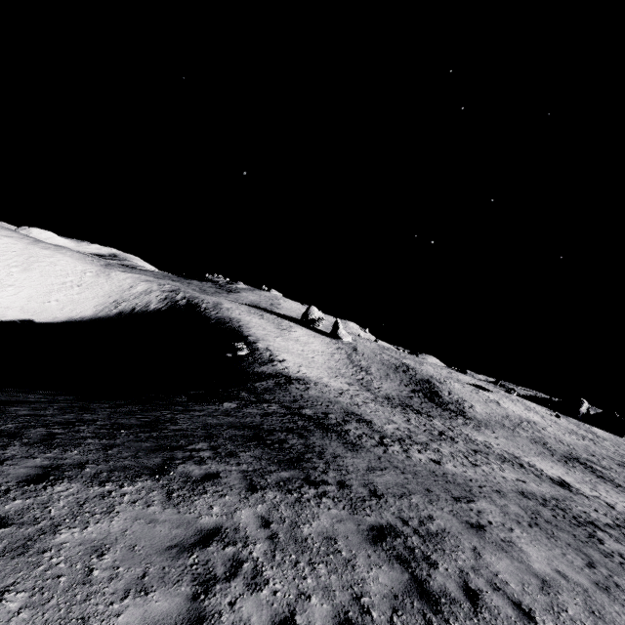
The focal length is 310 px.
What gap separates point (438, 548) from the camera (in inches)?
290

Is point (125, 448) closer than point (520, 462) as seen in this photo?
Yes

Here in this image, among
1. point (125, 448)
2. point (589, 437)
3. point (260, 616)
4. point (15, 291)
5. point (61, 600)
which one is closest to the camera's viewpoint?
point (61, 600)

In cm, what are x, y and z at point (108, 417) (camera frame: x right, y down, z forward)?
(-700, 361, 1075)

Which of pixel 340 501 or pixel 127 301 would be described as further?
pixel 127 301

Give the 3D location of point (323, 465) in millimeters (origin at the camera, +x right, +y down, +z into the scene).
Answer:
(395, 5376, 10992)

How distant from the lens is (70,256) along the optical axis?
79.3 metres

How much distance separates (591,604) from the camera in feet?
22.7

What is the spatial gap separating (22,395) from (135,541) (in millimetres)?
10360

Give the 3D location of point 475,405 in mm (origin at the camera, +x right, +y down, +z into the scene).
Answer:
(34601, 19846, 66500)

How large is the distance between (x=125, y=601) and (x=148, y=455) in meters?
4.52

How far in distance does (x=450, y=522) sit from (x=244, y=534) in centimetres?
661

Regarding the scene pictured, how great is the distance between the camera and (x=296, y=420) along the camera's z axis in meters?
18.9

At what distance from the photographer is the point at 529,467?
30078 millimetres

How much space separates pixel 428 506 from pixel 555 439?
213ft

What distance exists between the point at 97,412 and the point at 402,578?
10.8 metres

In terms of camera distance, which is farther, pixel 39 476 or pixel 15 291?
pixel 15 291

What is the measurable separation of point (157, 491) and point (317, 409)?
19.6 m

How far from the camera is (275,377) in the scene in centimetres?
3759

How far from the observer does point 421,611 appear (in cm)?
507

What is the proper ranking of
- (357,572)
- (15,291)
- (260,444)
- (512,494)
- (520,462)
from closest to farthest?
(357,572) < (260,444) < (512,494) < (520,462) < (15,291)

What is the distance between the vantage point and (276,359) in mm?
48625

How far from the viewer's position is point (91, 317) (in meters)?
67.4
